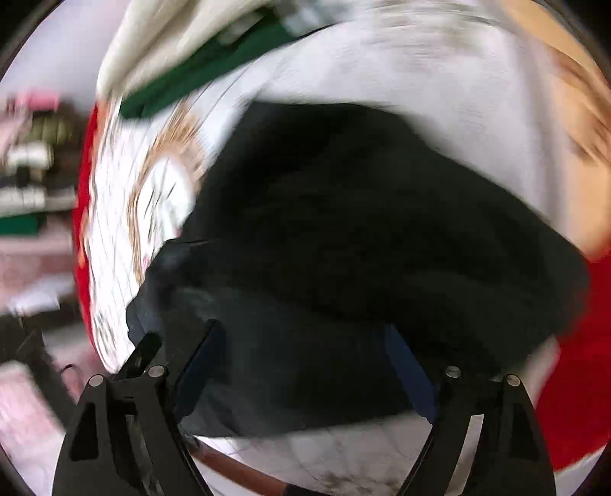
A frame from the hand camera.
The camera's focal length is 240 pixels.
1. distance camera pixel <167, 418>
Looks like 0.050 m.
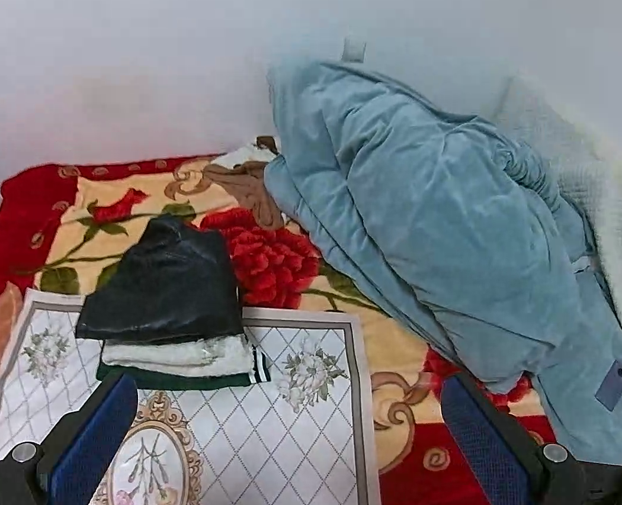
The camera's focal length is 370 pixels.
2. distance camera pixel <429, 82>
Looks like 1.210 m.
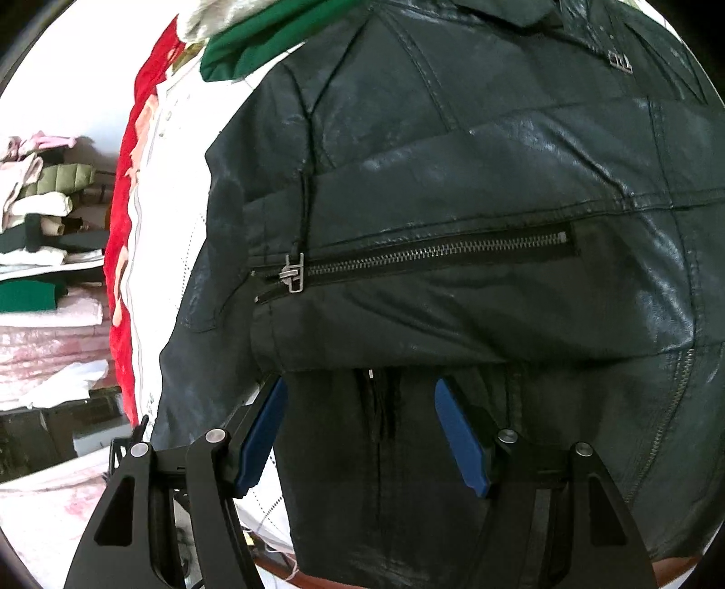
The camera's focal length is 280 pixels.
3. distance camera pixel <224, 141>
Looks like 0.200 m.
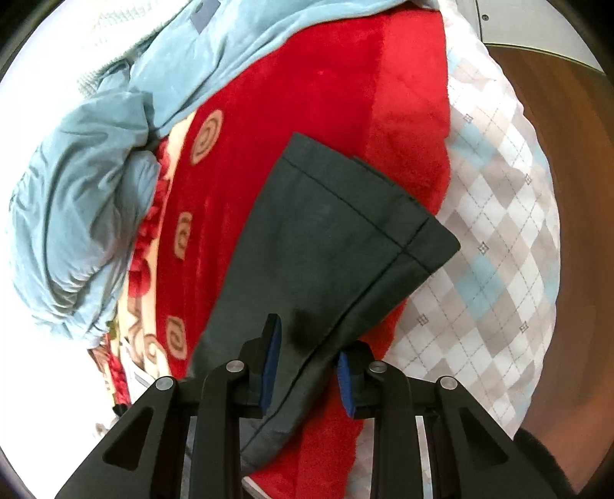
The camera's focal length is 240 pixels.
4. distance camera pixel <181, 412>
Looks like 0.060 m.
